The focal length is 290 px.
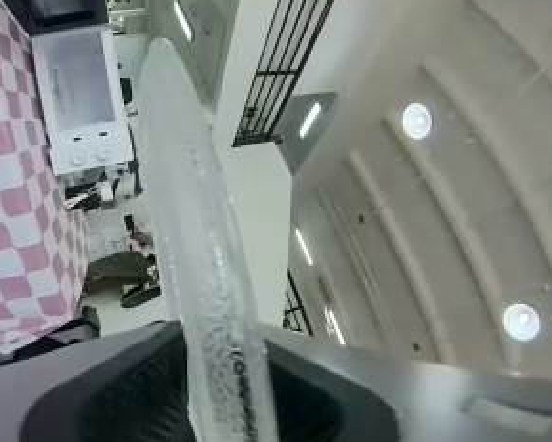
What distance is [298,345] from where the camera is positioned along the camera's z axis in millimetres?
96

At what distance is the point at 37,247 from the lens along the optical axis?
51.5 cm

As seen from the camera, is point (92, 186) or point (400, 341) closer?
point (92, 186)

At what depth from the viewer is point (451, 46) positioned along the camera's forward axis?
3.35m

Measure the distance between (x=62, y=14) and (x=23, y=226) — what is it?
1.880 ft

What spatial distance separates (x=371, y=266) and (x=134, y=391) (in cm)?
560.7

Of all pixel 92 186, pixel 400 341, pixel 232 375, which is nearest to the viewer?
pixel 232 375

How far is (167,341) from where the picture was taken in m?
0.09

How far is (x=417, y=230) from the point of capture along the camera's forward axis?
14.871 ft

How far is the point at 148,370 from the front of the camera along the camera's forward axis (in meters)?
0.08

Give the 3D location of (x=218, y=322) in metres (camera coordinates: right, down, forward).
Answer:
(-0.019, 0.036, 0.098)

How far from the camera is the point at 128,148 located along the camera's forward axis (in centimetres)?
74.5

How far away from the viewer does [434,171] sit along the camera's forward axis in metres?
4.13

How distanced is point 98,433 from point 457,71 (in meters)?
4.62

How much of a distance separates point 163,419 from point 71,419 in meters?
0.04

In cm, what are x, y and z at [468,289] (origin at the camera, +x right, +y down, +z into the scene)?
(277.9, 100.6, 396.6)

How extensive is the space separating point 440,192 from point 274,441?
459.7 cm

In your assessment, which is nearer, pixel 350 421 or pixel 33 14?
pixel 350 421

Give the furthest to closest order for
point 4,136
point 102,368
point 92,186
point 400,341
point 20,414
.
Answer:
point 400,341 > point 92,186 > point 4,136 > point 102,368 > point 20,414

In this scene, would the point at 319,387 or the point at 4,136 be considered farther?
the point at 4,136

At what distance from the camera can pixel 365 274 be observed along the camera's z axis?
5.33 metres

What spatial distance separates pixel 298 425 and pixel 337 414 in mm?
17

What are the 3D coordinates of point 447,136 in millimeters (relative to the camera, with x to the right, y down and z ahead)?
(2453, -1108, 3850)
